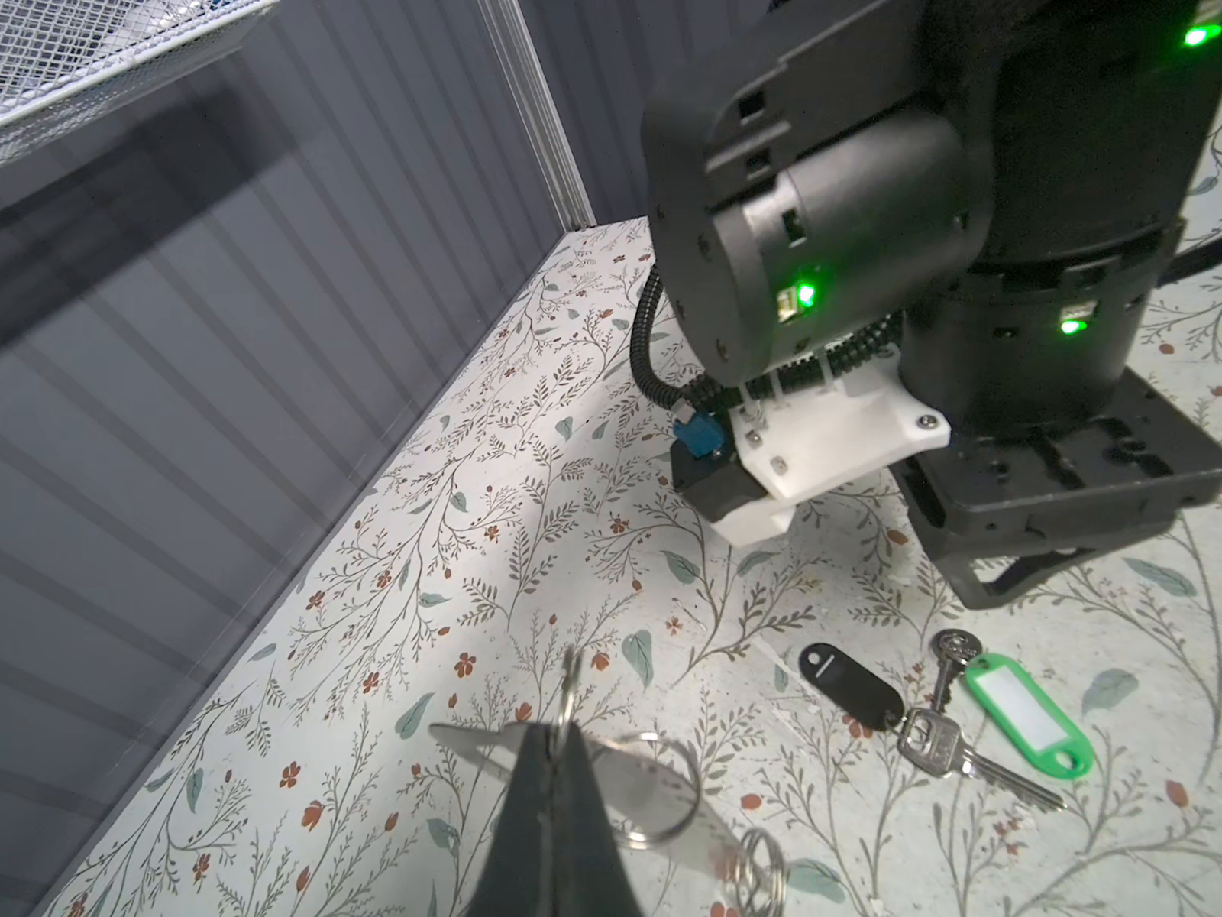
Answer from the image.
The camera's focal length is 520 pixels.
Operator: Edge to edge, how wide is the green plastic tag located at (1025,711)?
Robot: Just about 0.9 inches.
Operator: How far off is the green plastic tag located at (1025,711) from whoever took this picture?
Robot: Its depth is about 8.6 inches.
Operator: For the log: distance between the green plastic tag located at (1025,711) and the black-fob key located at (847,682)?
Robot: It comes to 2.6 inches.
